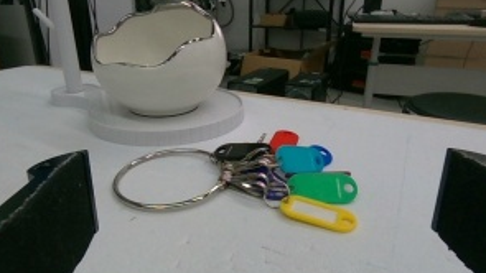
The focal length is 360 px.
- Is the white bowl's width bigger than 5 cm?
a: No b: Yes
- b: Yes
